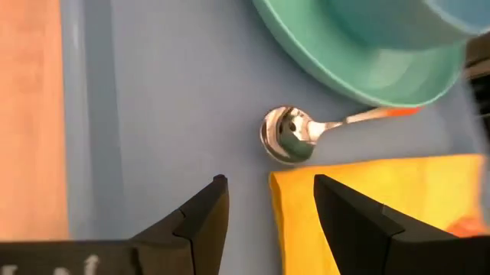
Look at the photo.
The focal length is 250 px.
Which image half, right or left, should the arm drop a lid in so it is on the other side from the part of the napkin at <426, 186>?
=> left
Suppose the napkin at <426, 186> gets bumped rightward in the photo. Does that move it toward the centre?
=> no
